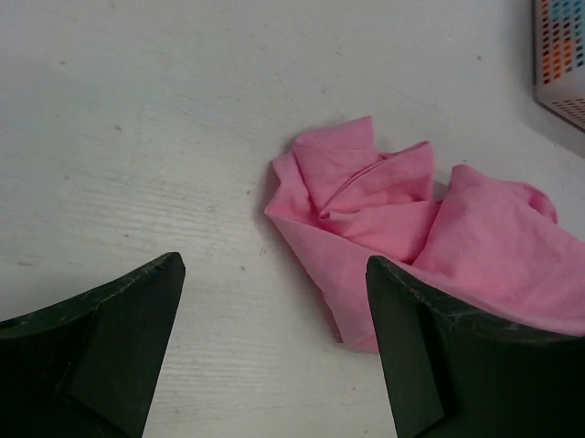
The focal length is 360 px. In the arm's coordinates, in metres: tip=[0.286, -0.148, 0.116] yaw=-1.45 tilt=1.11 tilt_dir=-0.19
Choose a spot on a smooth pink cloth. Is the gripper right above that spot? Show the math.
Smooth pink cloth: at (350, 203)
Where the gripper would land: (196, 266)
Error right in the picture: about 0.112 m
Error up in the picture: about 0.050 m
Picture right, in the arm's axes = (cos(yaw), sin(yaw)) = (cos(-1.45), sin(-1.45)) = (0.121, -0.993)
Picture up, in the arm's axes = (-sin(yaw), cos(yaw)) = (0.993, 0.121)
Move = error right * picture right + error up * picture up = 0.112 * (0.121, -0.993) + 0.050 * (0.993, 0.121) = (0.063, -0.105) m
New position = tip + move = (0.286, -0.148) + (0.063, -0.105) = (0.349, -0.253) m
Length of the move = sqrt(0.063^2 + (-0.105)^2) = 0.122 m
Lined up (within 0.02 m)? 0.122 >= 0.02, so no
